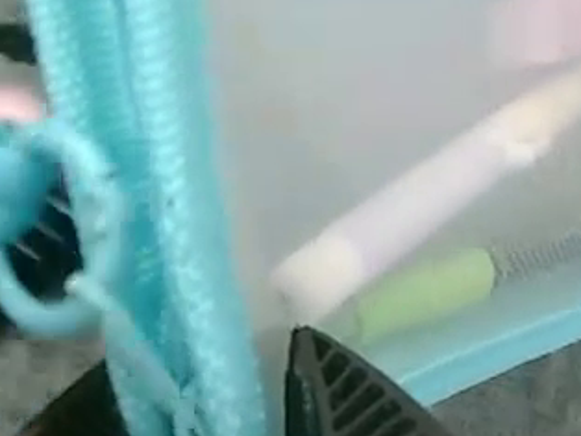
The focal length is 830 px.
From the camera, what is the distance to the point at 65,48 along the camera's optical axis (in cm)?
8.9

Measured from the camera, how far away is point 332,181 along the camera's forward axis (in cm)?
17.4

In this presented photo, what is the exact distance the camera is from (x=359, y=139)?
178mm

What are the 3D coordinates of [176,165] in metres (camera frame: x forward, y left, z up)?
(0.092, 0.012, 0.006)

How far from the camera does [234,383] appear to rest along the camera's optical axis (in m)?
0.10

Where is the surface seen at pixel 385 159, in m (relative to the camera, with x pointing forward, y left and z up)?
(0.182, -0.021, 0.013)

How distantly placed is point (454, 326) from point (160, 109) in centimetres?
13.3

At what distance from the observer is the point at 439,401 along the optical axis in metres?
0.23

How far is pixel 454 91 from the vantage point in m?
0.19

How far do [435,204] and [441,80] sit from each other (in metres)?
0.03

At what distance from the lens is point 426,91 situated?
0.19 metres

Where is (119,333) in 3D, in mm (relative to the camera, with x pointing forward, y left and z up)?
(96, 20, -13)

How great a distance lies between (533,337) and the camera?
22.4 cm

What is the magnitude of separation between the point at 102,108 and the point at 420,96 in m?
0.11

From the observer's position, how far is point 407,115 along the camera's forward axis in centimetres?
18.5
